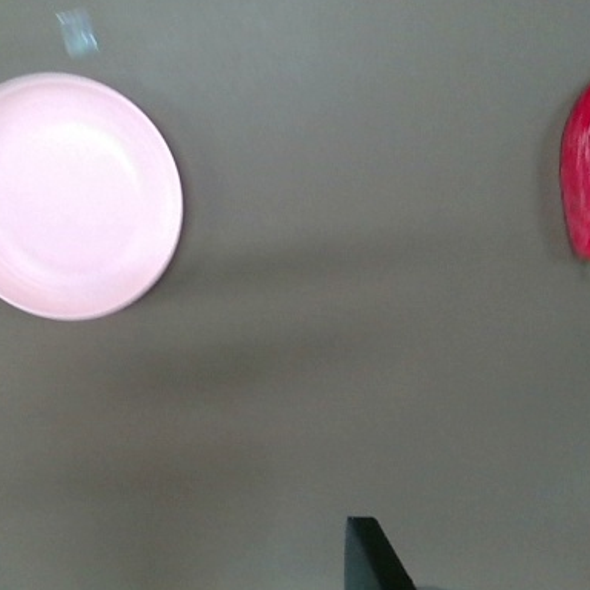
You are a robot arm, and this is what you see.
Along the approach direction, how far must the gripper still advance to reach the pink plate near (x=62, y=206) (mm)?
351
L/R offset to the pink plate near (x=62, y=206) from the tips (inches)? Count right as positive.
-5
